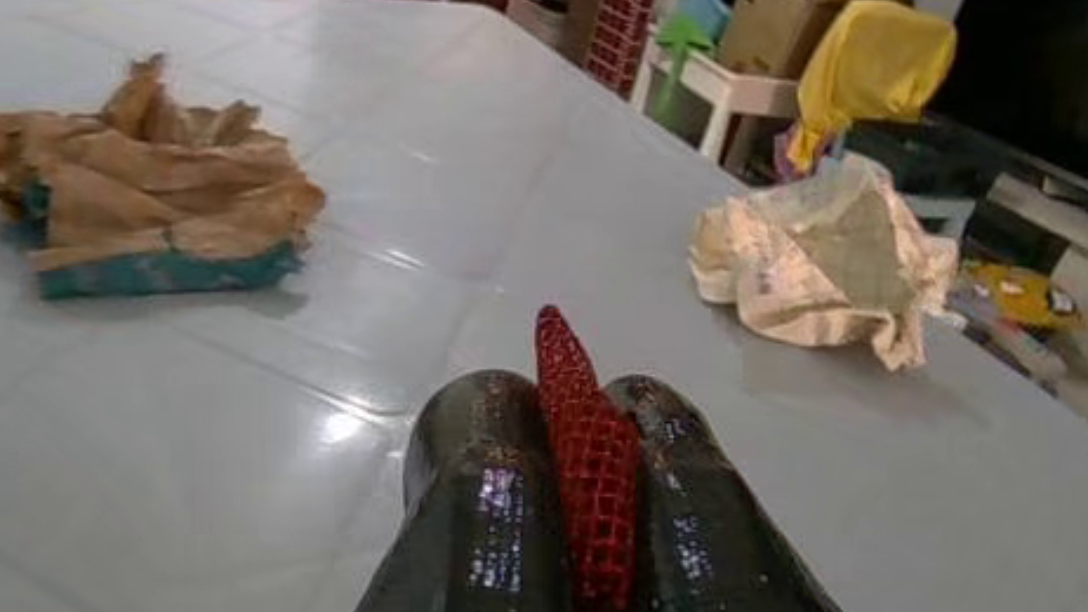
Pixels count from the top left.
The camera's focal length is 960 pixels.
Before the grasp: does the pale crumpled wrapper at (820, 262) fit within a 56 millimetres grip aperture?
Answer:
no
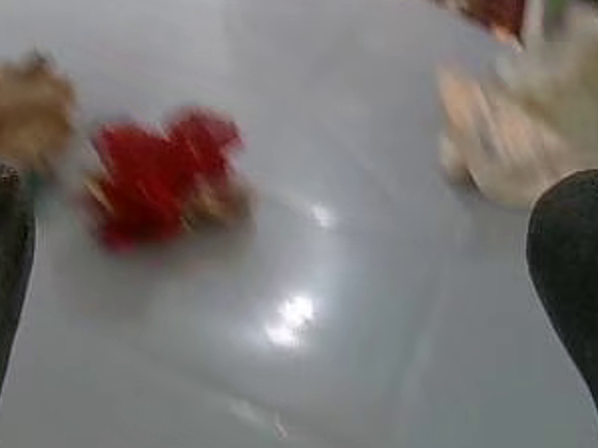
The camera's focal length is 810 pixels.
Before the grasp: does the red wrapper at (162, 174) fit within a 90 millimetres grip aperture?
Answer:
yes
